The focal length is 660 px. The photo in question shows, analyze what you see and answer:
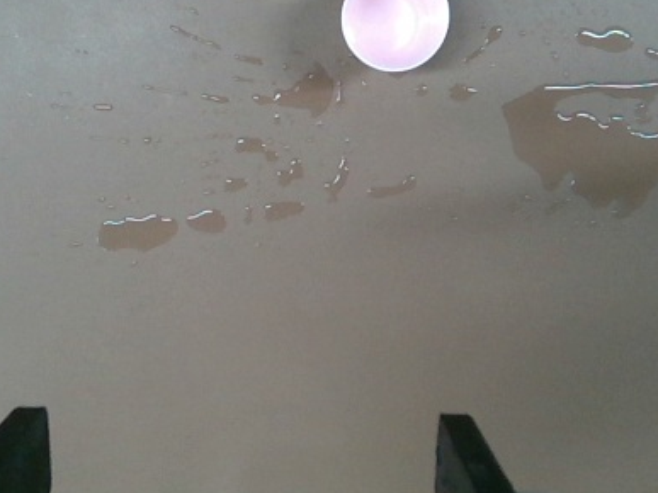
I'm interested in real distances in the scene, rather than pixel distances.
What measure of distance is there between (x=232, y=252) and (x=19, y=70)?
244 millimetres

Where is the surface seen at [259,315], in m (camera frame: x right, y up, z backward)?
(-0.065, -0.063, -0.617)

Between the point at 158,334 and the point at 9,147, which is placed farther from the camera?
the point at 158,334

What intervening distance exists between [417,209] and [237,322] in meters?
0.20

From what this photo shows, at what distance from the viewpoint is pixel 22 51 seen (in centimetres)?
53.9

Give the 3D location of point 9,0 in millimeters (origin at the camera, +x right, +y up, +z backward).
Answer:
(-270, 208, -526)

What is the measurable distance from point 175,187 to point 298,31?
0.17m

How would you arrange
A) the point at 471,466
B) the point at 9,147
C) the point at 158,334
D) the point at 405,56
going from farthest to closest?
the point at 158,334
the point at 9,147
the point at 405,56
the point at 471,466

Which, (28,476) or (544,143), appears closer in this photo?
(28,476)

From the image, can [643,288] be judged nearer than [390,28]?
No

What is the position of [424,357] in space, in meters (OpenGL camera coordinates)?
(0.088, -0.103, -0.635)

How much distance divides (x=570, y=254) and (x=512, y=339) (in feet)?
0.31

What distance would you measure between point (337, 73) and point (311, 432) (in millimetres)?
343

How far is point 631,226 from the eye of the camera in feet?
1.99

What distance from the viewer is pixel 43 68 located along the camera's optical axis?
21.39 inches

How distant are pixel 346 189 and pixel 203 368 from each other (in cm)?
21.9

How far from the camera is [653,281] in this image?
2.037 feet

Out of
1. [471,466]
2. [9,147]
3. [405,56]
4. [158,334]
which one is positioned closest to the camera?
[471,466]

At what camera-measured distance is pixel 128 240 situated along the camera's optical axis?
1.938 feet

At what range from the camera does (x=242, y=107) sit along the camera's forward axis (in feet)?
1.84

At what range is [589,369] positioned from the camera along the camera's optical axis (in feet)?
2.11

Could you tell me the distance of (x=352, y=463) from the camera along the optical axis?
665 millimetres

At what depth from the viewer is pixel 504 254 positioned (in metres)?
0.61
